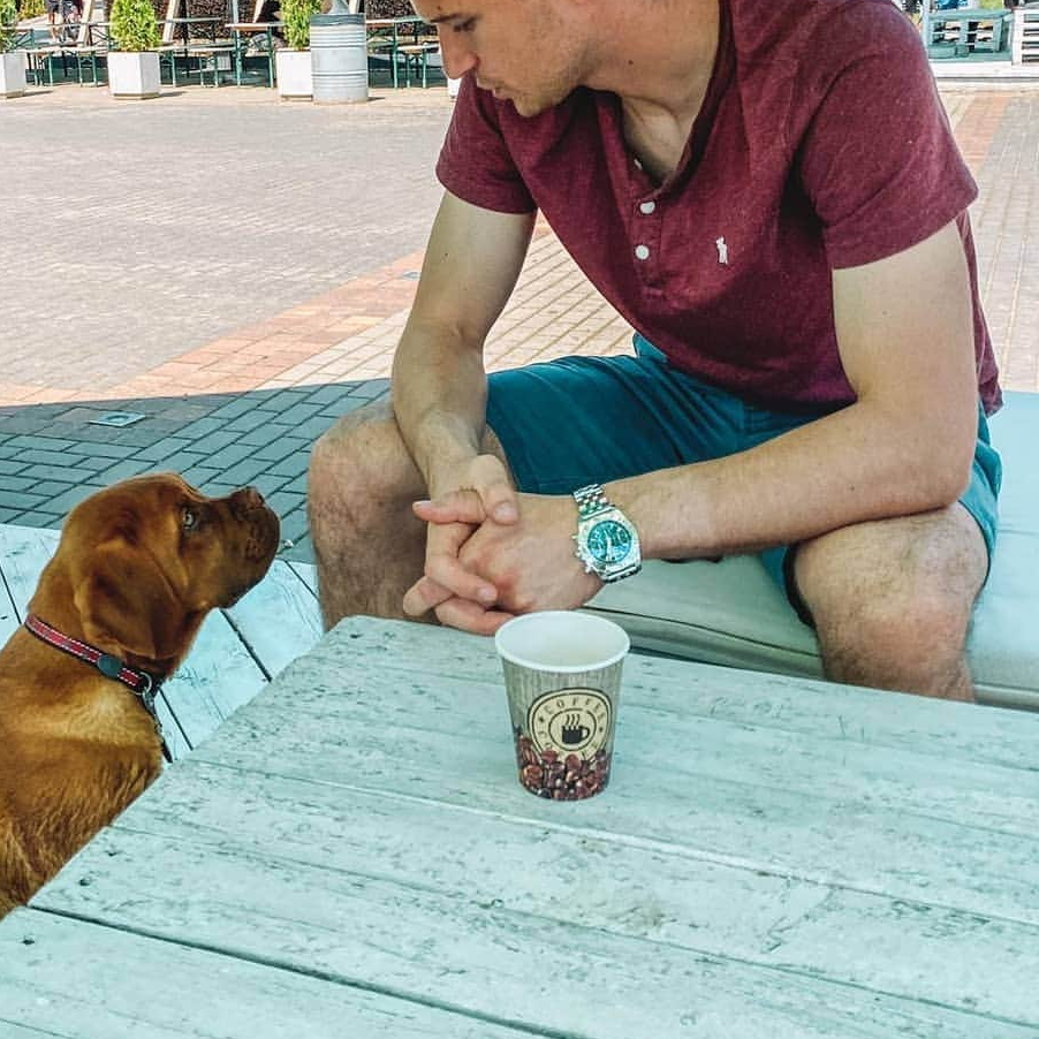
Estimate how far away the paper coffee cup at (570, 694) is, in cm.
151.1
